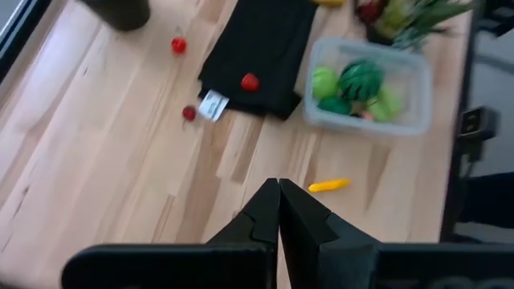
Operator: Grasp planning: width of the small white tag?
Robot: 37 mm.
